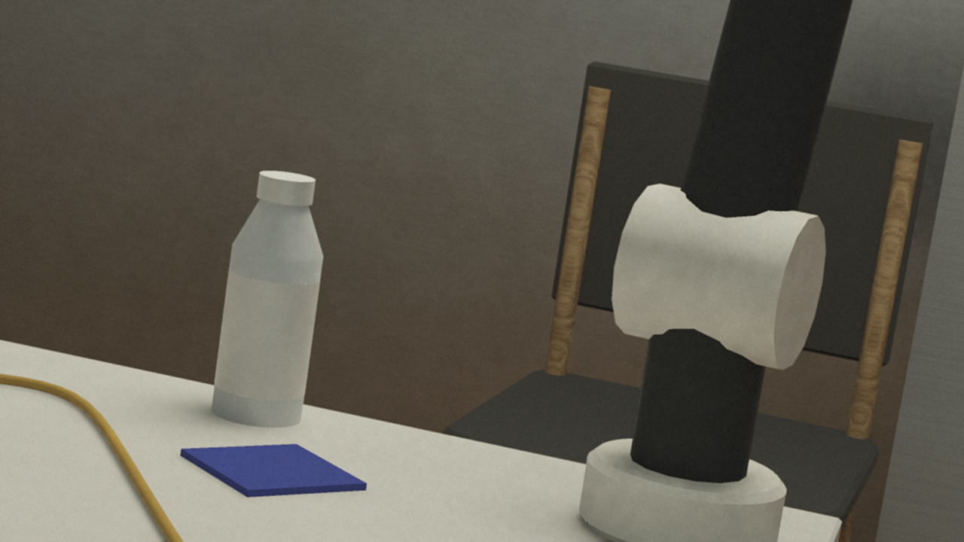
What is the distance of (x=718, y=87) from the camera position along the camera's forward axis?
1.04 m

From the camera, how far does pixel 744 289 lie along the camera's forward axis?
1.00 meters

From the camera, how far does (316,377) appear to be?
12.283ft

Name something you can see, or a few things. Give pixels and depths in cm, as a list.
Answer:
- bottle (269, 307): 113.6 cm

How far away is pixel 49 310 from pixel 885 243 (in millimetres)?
1854

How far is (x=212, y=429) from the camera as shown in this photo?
3.705 feet

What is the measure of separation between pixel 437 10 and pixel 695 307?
262.8 centimetres

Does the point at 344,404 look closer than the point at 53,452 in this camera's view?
No

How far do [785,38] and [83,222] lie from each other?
293.9 cm

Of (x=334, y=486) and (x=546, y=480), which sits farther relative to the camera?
(x=546, y=480)

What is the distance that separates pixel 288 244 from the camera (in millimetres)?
1135

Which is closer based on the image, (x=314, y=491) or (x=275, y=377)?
(x=314, y=491)

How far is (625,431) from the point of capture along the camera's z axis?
2.42 m

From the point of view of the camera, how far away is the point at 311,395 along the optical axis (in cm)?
375.1

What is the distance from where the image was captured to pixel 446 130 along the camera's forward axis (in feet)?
11.87

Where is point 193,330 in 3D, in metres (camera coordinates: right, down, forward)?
(-0.512, 0.106, 3.801)

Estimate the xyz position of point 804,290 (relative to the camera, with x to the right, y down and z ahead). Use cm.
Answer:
(15.6, 1.0, 103.5)

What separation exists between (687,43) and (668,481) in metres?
2.51
